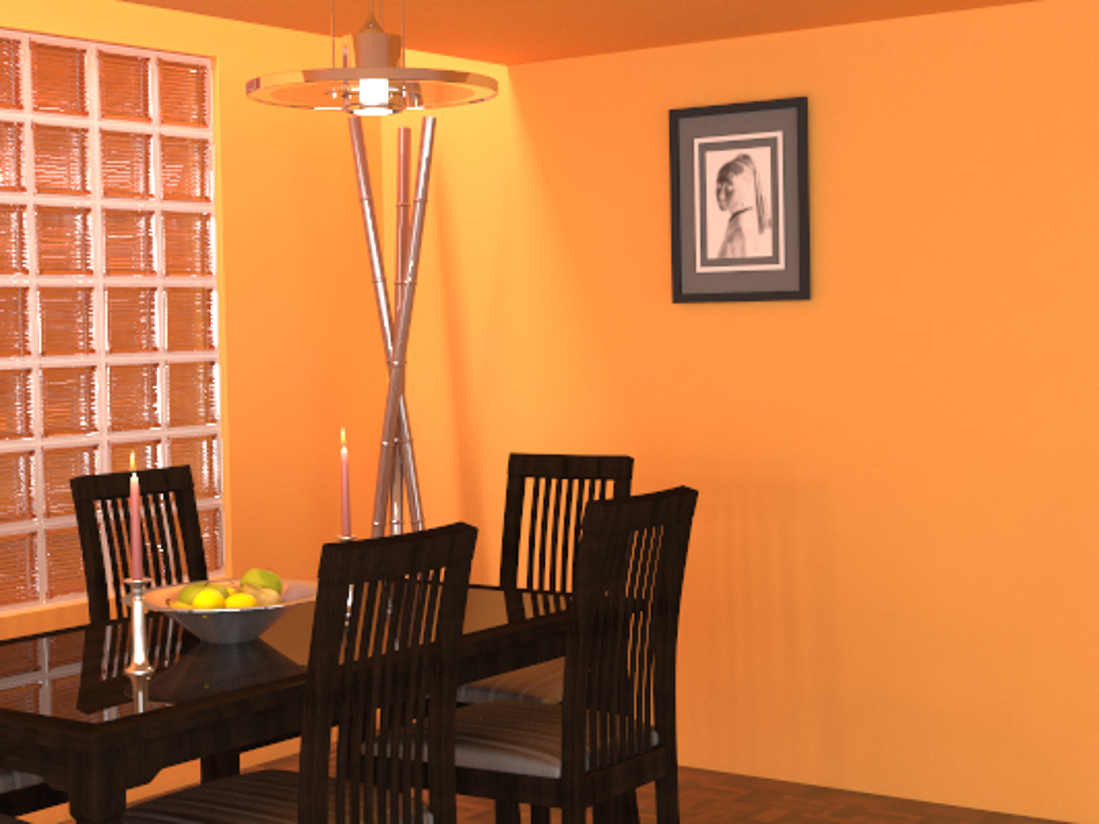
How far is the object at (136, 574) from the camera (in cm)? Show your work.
Edge pixels: (135, 472), (140, 679)
True size ~ 30.1 cm
Size in pixels = sqrt((140 - 135)**2 + (679 - 472)**2) = 207 px
Focal length ~ 1830 px
Depth = focal length * true size / size in pixels = 1830 * 30.1 / 207 = 266.1 cm
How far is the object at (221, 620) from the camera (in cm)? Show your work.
Edge pixels: (146, 609), (314, 600)
True size ~ 26.8 cm
Size in pixels = sqrt((314 - 146)**2 + (609 - 600)**2) = 168 px
Depth = focal length * true size / size in pixels = 1830 * 26.8 / 168 = 291.9 cm
